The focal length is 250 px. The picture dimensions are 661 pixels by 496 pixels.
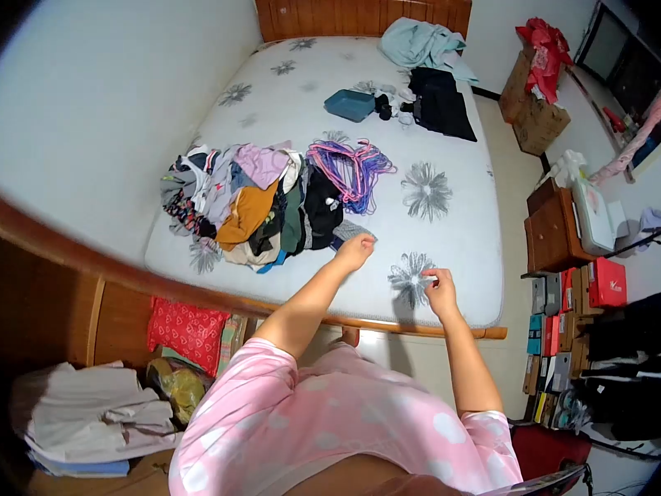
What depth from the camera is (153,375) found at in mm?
1032

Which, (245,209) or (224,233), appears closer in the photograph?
(245,209)

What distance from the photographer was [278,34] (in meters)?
1.614

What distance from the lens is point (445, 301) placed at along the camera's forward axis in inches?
18.96

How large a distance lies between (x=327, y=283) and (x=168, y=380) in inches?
47.01

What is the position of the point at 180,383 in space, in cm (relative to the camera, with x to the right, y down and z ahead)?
(-78.9, 70.4, 101.8)

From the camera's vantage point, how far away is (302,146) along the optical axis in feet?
3.978

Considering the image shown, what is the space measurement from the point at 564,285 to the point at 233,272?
5.903 ft

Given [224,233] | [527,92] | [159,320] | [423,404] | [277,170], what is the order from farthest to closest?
[527,92] → [159,320] → [224,233] → [277,170] → [423,404]

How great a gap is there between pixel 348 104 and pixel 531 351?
6.197 feet

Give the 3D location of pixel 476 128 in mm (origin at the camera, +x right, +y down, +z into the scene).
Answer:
(846, -701, 1173)

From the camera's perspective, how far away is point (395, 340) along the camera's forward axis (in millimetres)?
1357

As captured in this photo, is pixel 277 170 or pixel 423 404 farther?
pixel 277 170

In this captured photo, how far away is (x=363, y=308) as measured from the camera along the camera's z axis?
93.1 cm

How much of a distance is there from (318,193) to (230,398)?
2.713 ft

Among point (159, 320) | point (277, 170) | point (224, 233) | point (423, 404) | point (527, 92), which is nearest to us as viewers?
point (423, 404)

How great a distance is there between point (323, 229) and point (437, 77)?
1261 millimetres

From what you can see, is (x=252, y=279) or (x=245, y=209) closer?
(x=245, y=209)

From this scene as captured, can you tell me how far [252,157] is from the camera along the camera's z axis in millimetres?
847

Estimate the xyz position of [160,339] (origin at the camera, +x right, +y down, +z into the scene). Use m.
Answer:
(-0.963, 0.509, 1.126)

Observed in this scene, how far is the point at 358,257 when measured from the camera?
0.542 metres

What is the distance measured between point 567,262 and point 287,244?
5.127 feet

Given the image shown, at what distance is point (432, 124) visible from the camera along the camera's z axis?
1.193 meters
